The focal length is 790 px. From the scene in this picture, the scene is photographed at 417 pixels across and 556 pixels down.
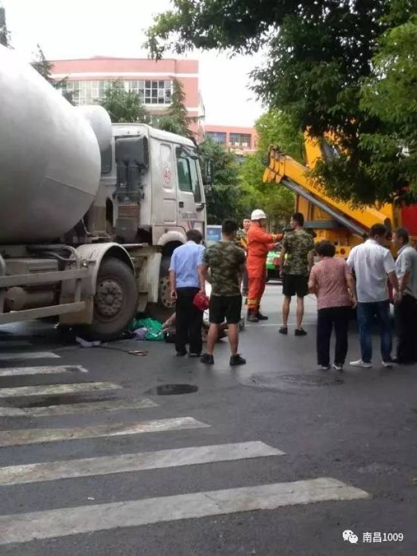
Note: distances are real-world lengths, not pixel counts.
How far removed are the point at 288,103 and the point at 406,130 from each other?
3507 mm

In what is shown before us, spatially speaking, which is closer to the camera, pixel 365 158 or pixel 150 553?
pixel 150 553

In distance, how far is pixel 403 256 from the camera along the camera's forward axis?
9.50 meters

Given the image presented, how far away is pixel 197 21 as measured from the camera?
39.2ft

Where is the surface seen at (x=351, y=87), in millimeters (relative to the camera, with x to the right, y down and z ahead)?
(1856, -2477, 10211)

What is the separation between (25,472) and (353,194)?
7.81 metres

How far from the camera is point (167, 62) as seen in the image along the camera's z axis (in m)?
72.1

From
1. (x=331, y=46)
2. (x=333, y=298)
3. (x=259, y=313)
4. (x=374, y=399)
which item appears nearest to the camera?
(x=374, y=399)

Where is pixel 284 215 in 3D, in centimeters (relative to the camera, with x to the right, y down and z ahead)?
(471, -388, 4878)

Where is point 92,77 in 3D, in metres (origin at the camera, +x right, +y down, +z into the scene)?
(-10.66, -18.39, 72.12)

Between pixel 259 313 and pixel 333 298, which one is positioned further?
pixel 259 313

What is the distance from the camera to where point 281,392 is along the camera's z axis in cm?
792

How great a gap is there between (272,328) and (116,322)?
297cm

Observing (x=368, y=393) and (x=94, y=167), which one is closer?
(x=368, y=393)

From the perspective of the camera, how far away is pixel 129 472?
16.9 ft

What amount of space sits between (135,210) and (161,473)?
24.3 feet

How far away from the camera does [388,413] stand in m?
7.08

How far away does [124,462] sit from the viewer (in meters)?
5.40

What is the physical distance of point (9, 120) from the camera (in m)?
8.34

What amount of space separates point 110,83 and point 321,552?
48.6 metres

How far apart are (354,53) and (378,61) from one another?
3590 millimetres

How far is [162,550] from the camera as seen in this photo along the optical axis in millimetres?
3896

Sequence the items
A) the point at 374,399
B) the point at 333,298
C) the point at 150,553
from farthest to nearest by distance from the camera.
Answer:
the point at 333,298 → the point at 374,399 → the point at 150,553
